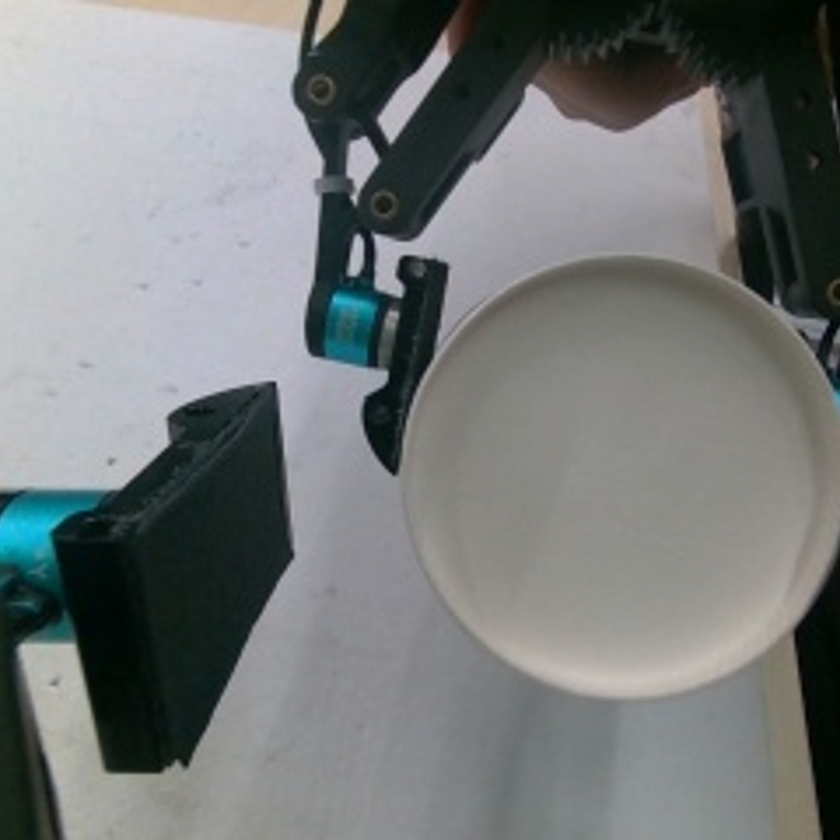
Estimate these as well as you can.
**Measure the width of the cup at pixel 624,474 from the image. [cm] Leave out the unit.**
5.5

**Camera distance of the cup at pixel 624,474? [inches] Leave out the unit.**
3.9

